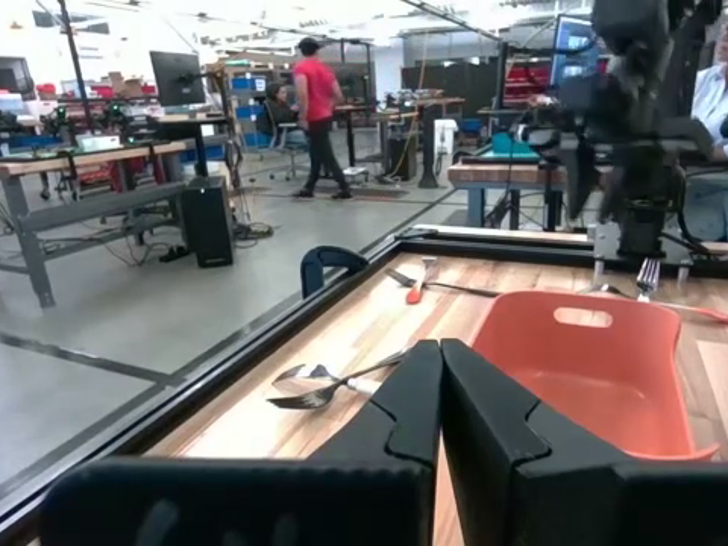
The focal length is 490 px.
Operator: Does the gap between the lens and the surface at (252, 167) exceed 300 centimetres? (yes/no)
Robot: yes
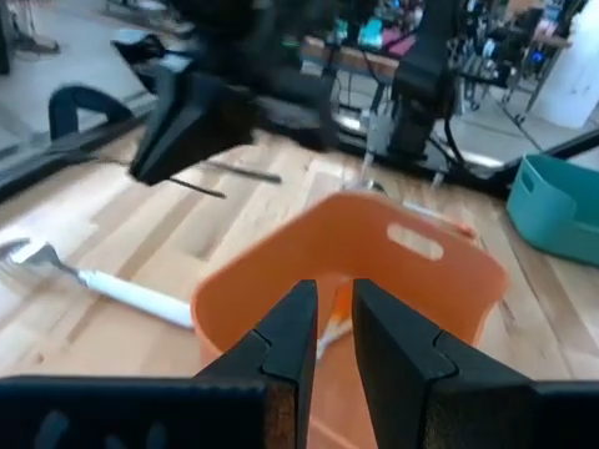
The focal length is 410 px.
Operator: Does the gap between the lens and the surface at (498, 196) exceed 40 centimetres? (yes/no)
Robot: yes
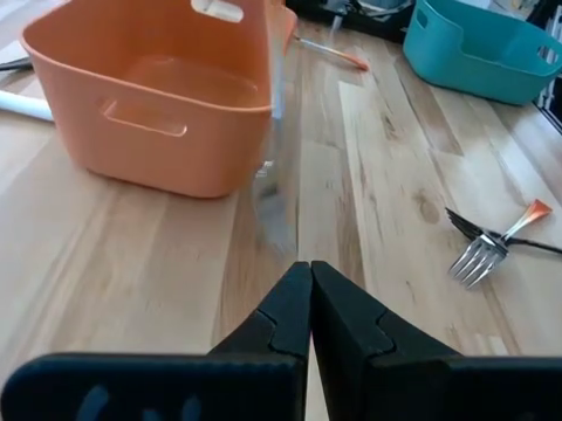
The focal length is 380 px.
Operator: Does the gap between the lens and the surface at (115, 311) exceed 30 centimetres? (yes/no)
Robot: no
